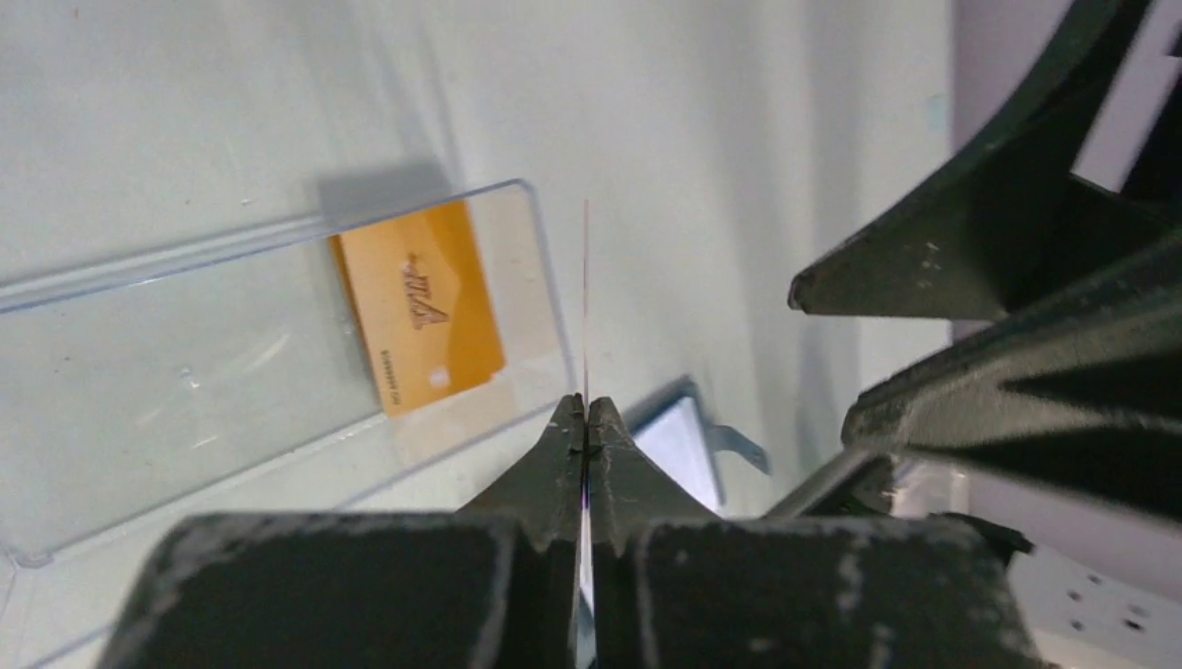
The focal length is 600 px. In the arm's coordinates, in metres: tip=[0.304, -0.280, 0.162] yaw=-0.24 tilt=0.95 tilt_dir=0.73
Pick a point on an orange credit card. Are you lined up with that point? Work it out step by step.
Orange credit card: at (407, 258)
Spot straight below the gripper: (390, 344)
Error right in the picture ≈ 0.009 m
Error up in the picture ≈ 0.036 m
Picture right, in the arm's axes = (cos(yaw), sin(yaw)) = (cos(-0.24), sin(-0.24)) = (0.971, -0.238)
Picture up, in the arm's axes = (-sin(yaw), cos(yaw)) = (0.238, 0.971)
Move = error right · picture right + error up · picture up = 0.009 · (0.971, -0.238) + 0.036 · (0.238, 0.971) = (0.017, 0.033) m
New position = tip + move = (0.304, -0.280) + (0.017, 0.033) = (0.321, -0.247) m
Distance to move = √(0.017² + 0.033²) = 0.037 m
Lined up (within 0.02 m)? 0.037 ≥ 0.02, so no
